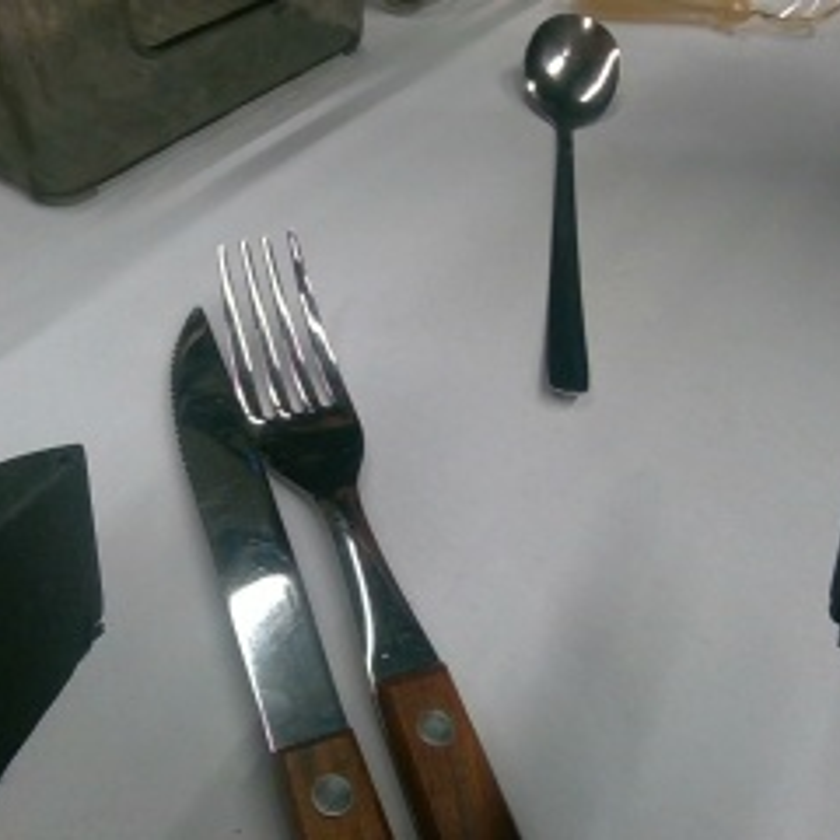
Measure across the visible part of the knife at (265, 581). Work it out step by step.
Real span: about 1.3 cm
Edges: (225, 596), (294, 571)
Span in pixels = sqrt((294 - 225)^2 + (596 - 571)^2) = 73 px
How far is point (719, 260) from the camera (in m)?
0.23
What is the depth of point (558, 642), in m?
0.14
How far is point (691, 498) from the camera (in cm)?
17.0
